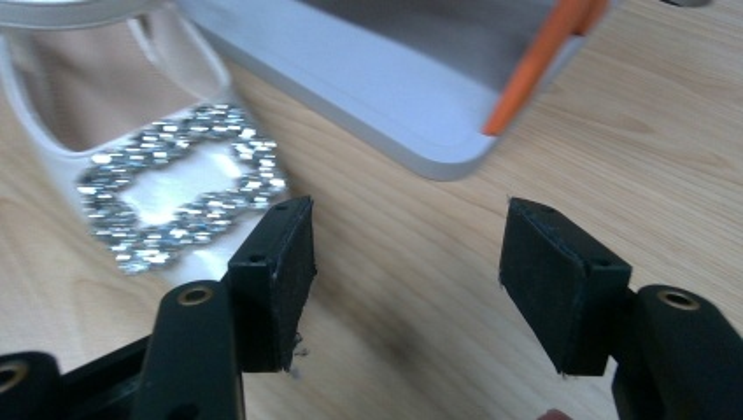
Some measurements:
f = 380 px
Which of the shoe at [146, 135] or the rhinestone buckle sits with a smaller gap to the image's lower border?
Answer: the rhinestone buckle
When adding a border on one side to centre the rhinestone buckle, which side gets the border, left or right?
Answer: left
